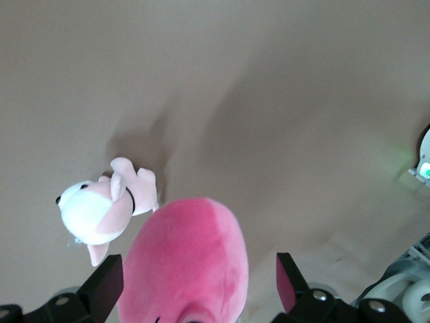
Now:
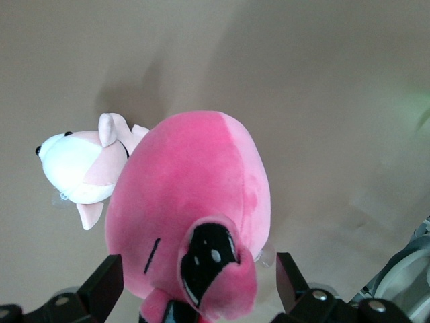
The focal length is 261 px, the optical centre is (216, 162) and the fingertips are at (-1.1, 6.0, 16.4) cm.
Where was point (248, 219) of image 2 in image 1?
[227, 303]
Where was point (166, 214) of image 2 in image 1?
[165, 300]
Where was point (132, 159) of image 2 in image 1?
[140, 245]
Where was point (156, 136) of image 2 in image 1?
[160, 227]
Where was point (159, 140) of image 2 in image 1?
[162, 232]
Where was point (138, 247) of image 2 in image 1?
[143, 320]
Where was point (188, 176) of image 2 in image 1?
[183, 271]
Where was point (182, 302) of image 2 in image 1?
out of view
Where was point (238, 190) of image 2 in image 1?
[221, 283]
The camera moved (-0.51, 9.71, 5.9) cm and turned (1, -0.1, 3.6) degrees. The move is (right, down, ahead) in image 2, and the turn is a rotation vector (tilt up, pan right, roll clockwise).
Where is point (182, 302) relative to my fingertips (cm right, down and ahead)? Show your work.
Same point in image 1: out of view, so can't triangulate
Estimated depth ≈ 14.6 cm
Right of the camera = (x − centre x) × depth ÷ focal length = (182 − 216) × 14.6 ÷ 261 = -1.9 cm
Down from the camera = (y − centre y) × depth ÷ focal length = (302 − 162) × 14.6 ÷ 261 = 7.8 cm
From the fingertips = (right, down, depth) − fingertips = (-1.9, 7.8, 14.6) − (-1.1, 6.0, 16.4) = (-0.8, 1.8, -1.8) cm
If I closed now, would that point be between the fingertips? maybe
